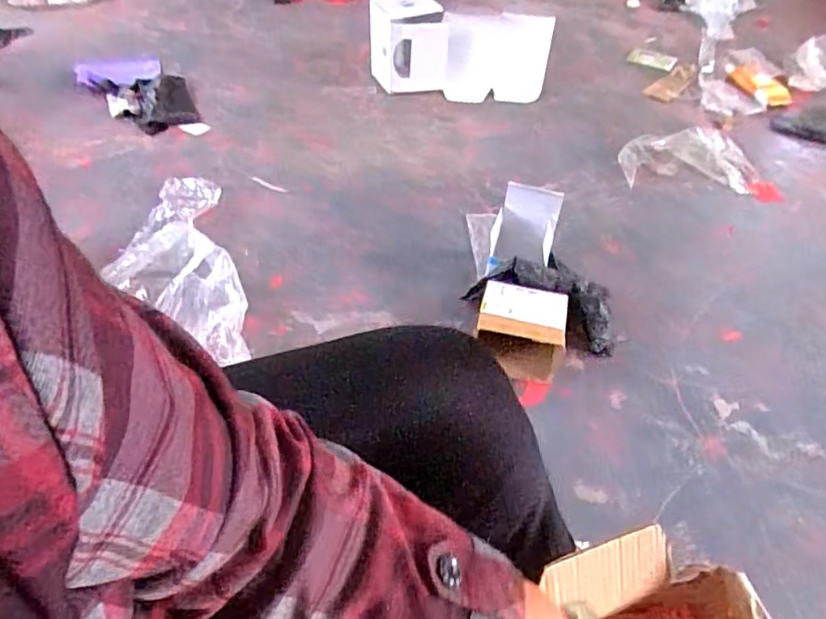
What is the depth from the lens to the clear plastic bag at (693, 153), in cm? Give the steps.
Opposite edges: (617, 158), (753, 166)
Physical size across the line of sight ≈ 30.9 cm
Apparent size = √((753 − 617)² + (166 − 158)²) = 136 px
Focal length ≈ 590 px
Distance from the camera = focal length × physical size ÷ apparent size = 590 × 30.9 ÷ 136 = 134.1 cm
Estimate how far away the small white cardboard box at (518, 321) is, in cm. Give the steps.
Opposite edges: (521, 286), (521, 380)
Physical size across the line of sight ≈ 14.8 cm
Apparent size = 380 − 286 = 94 px
Distance from the camera = focal length × physical size ÷ apparent size = 590 × 14.8 ÷ 94 = 92.9 cm
